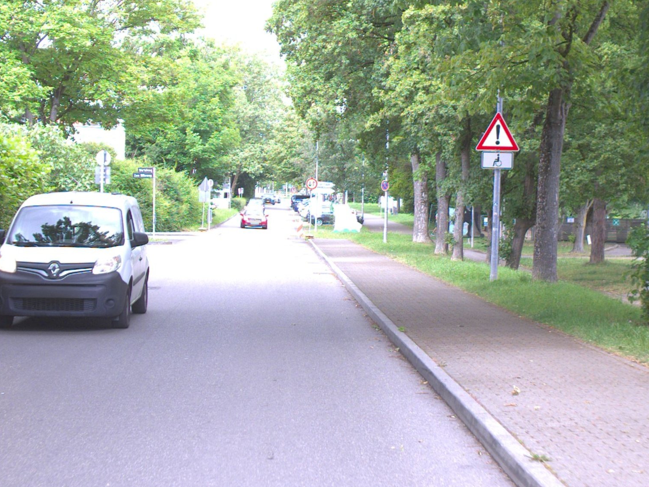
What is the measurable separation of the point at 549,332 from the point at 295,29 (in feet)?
91.4

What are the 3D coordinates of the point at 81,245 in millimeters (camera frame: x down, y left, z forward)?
(26, 3264, 19793)

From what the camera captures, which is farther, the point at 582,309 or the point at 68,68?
the point at 68,68

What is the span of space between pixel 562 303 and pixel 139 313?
6120mm

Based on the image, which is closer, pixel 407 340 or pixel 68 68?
pixel 407 340

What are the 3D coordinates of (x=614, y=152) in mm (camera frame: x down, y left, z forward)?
(-2068, -6663, 33989)

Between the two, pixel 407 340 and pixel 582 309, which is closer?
pixel 407 340

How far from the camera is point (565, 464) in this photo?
8.41m

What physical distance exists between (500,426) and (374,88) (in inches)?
1311

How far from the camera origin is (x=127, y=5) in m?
60.0

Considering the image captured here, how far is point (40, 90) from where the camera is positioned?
5224 centimetres

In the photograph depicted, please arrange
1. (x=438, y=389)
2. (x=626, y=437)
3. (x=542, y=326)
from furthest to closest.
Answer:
(x=542, y=326) > (x=438, y=389) > (x=626, y=437)

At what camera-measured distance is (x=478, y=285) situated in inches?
1088

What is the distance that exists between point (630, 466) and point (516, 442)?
0.98m

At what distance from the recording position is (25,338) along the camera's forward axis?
17967 mm

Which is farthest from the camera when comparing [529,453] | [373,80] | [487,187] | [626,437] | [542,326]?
[373,80]

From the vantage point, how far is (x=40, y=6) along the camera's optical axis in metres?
58.0

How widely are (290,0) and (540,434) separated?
36.6 metres

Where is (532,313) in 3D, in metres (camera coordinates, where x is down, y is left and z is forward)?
(0.97, -2.90, 20.57)

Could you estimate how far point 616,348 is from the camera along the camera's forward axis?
15.3m

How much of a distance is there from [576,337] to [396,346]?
6.82 feet

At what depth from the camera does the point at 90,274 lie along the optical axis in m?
19.0

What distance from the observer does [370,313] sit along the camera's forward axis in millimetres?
22810
